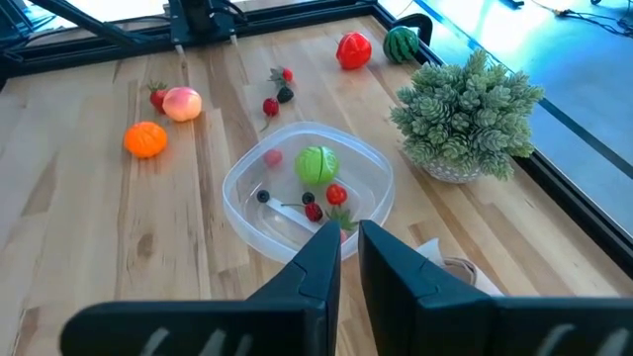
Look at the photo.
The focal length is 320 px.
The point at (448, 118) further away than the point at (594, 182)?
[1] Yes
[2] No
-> [2]
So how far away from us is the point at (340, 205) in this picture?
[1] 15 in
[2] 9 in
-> [1]
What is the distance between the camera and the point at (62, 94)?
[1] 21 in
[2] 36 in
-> [1]
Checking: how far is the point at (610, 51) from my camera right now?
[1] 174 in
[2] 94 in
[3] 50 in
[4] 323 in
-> [2]
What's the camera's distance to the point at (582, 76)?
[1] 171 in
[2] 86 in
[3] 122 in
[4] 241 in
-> [2]
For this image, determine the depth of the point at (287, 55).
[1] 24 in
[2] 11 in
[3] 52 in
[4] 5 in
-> [1]
